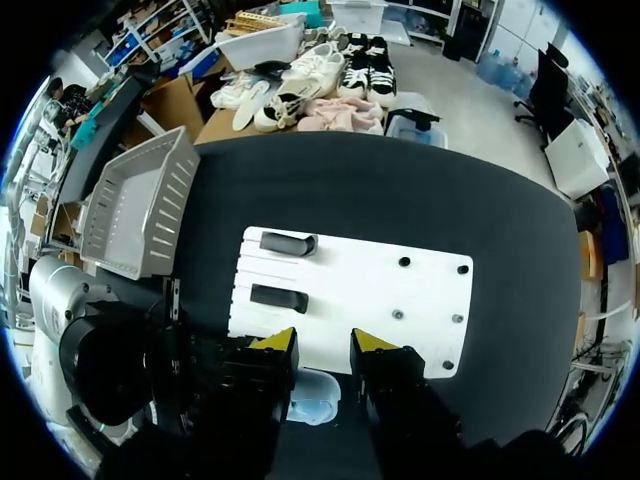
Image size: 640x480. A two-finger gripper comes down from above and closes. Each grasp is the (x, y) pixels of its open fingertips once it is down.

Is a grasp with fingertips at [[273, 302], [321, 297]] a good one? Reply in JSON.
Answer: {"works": false, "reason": "finger_hits_object"}

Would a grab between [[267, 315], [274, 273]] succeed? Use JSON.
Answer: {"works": true}

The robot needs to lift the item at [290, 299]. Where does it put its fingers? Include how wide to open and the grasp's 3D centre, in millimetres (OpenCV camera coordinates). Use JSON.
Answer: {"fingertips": [[280, 315], [286, 279]], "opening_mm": 43, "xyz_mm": [-47, 53, 232]}

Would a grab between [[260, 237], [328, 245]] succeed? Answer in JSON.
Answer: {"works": true}

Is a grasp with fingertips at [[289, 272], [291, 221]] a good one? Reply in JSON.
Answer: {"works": true}

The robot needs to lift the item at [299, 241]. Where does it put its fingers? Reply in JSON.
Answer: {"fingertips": [[289, 265], [294, 229]]}

